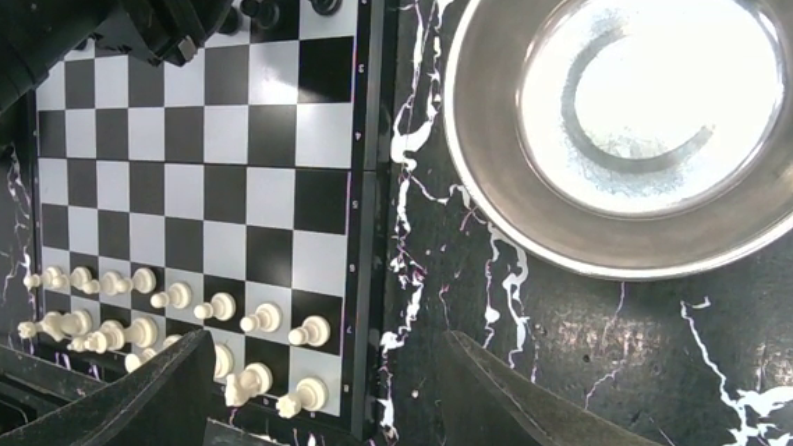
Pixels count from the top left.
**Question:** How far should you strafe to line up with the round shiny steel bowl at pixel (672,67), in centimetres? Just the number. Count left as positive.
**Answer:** -13.5

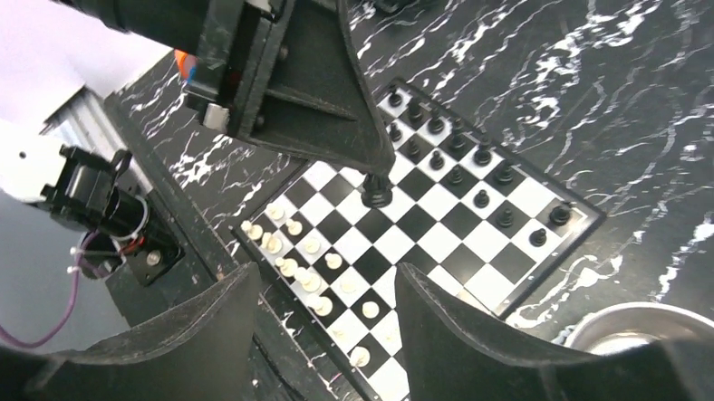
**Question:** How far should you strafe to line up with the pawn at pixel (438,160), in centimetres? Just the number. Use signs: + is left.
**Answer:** -11.7

